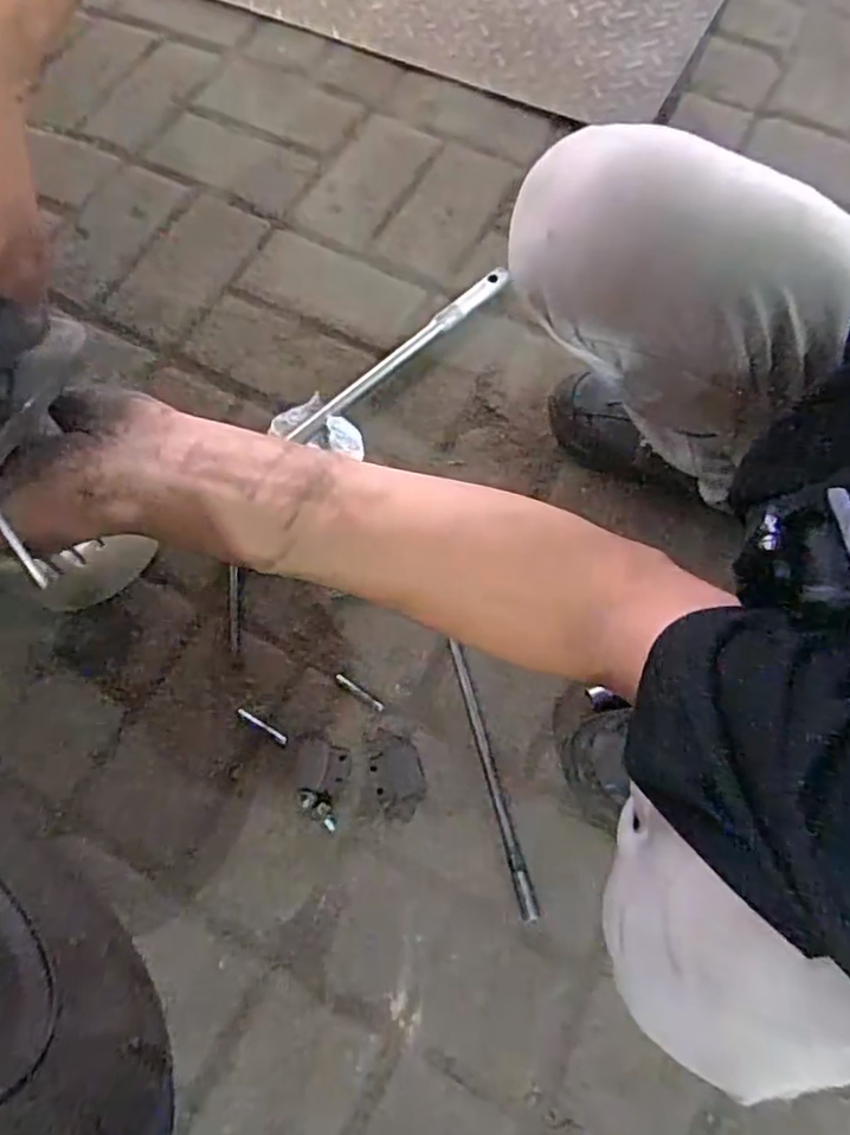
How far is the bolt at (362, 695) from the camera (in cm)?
62.2
